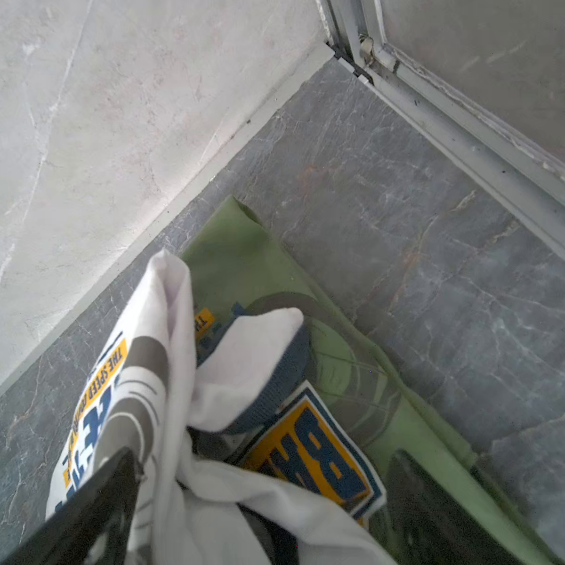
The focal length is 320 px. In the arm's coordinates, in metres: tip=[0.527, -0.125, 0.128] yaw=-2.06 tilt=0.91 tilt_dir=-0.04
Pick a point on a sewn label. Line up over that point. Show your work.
Sewn label: at (302, 450)
Where the gripper would land: (330, 437)
Gap right in the picture ≈ -0.014 m
Gap up in the picture ≈ -0.005 m
Picture right, in the arm's axes = (cos(yaw), sin(yaw)) = (cos(-2.06), sin(-2.06)) = (-0.470, -0.883)
Picture up, in the arm's axes = (-sin(yaw), cos(yaw)) = (0.883, -0.470)
Move = gap right * picture right + gap up * picture up = -0.014 * (-0.470, -0.883) + (-0.005) * (0.883, -0.470) = (0.002, 0.015) m
Goal = tip + move = (0.527, -0.125) + (0.002, 0.015) = (0.529, -0.110) m
Distance to move = sqrt(0.002^2 + 0.015^2) = 0.015 m
Lined up before moving (within 0.02 m)? 0.015 < 0.02, so yes
